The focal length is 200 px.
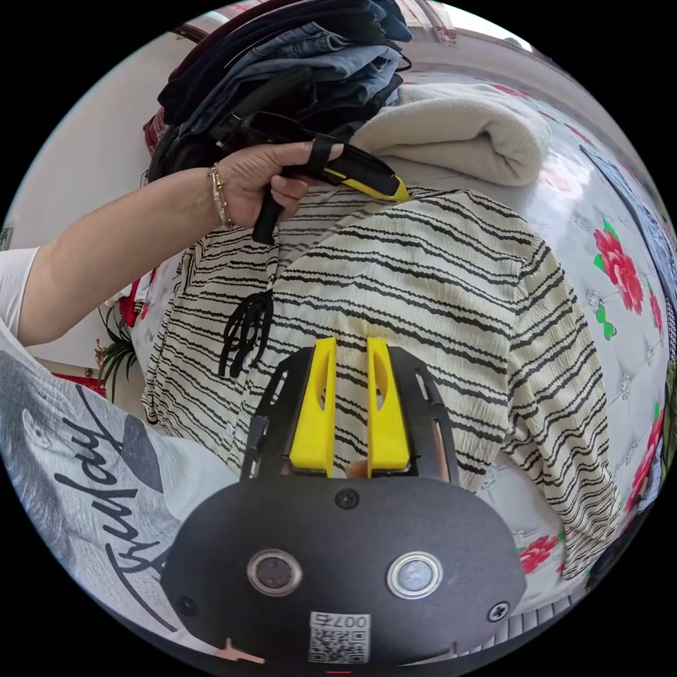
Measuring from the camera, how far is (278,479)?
4.8 centimetres

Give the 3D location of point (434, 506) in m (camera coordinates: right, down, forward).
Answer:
(0.027, 0.045, 0.039)

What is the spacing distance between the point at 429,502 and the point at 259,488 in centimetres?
4.9

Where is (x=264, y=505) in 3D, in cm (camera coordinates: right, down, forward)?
(-2.0, 4.5, 4.1)

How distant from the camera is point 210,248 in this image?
39.1cm

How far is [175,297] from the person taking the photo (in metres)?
0.402

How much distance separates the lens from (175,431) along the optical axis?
0.332m

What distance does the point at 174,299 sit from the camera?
40.3 cm

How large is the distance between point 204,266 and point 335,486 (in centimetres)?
51.4

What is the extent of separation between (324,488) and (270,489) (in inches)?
0.61

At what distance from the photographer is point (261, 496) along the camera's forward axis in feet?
0.143

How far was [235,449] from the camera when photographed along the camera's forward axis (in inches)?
9.96

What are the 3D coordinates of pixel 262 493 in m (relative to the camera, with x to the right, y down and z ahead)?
(-0.022, 0.043, 0.044)

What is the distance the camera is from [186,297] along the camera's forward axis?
0.386 m

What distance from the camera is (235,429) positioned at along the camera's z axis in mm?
254

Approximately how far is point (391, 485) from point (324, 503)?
0.019 meters

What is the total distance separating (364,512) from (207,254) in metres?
0.541
